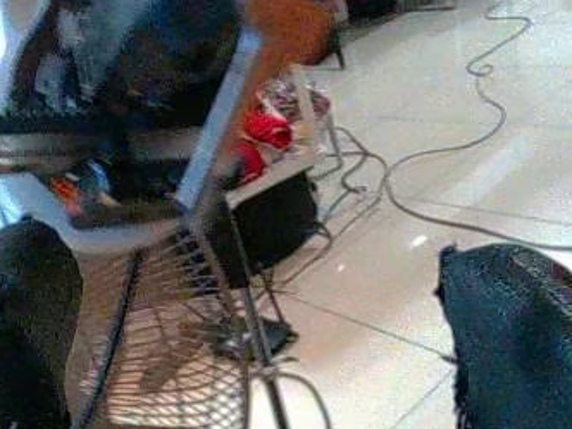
Find out if the spot at pixel 18,123 is farther than 30cm from the camera
No
How far off is the spot at pixel 488,343 from whoever took this picture?
8.9cm
Out of the spot at pixel 190,204 and the spot at pixel 0,21, which is closer in?
The spot at pixel 190,204
Tell me how far it is between the spot at pixel 0,21 and the spot at pixel 26,398.
12.3cm
